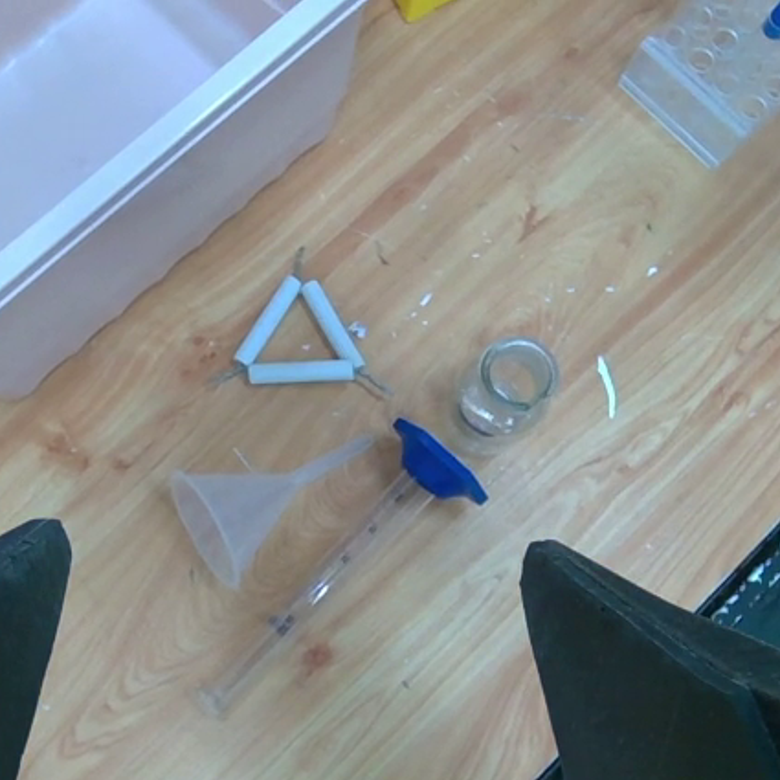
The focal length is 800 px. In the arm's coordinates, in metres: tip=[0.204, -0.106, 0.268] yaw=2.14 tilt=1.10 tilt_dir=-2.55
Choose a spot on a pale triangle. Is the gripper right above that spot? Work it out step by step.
Pale triangle: at (298, 342)
Spot straight below the gripper: (314, 597)
Error right in the picture ≈ -0.011 m
Error up in the picture ≈ 0.135 m
Picture right, in the arm's axes = (cos(yaw), sin(yaw)) = (cos(2.14), sin(2.14)) = (-0.539, 0.842)
Picture up, in the arm's axes = (-sin(yaw), cos(yaw)) = (-0.842, -0.539)
Move = error right × picture right + error up × picture up = -0.011 × (-0.539, 0.842) + 0.135 × (-0.842, -0.539) = (-0.108, -0.082) m
Goal = tip + move = (0.204, -0.106) + (-0.108, -0.082) = (0.096, -0.188) m
Distance to move = √((-0.108)² + (-0.082)²) = 0.136 m
Lined up (within 0.02 m)? 0.136 ≥ 0.02, so no
